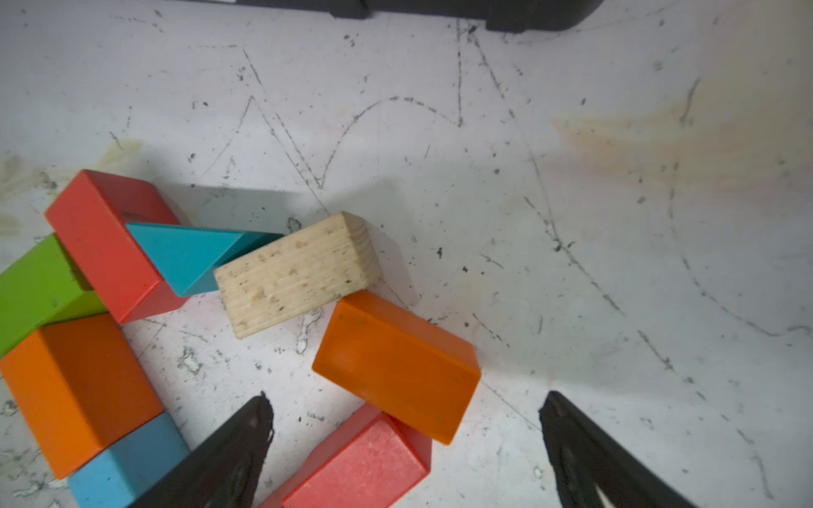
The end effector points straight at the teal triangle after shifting 9.1 centimeters left and 3.5 centimeters up.
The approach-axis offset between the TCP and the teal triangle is 4.2 centimeters.
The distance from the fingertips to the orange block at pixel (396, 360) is 1.8 centimeters.
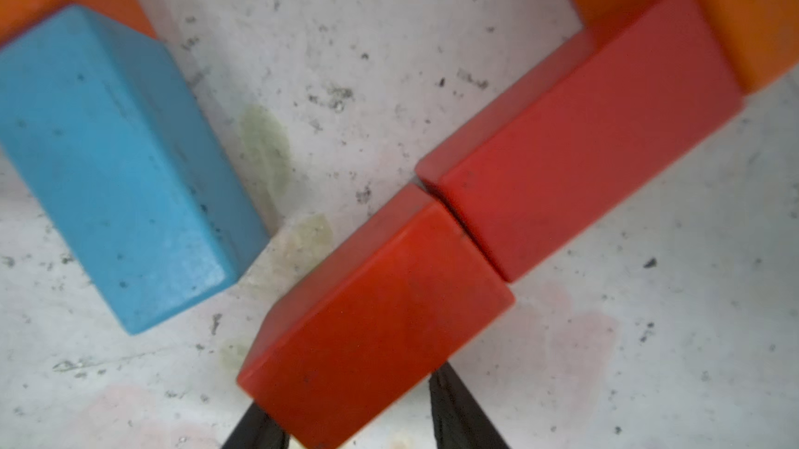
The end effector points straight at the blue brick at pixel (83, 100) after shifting 5.3 centimeters left and 7.8 centimeters up.
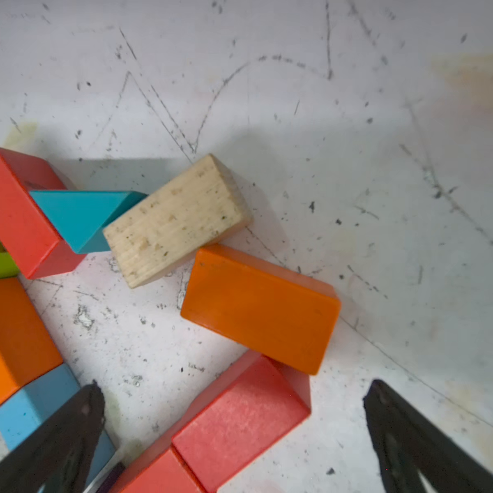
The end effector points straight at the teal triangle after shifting 7.1 centimeters left and 4.2 centimeters up.
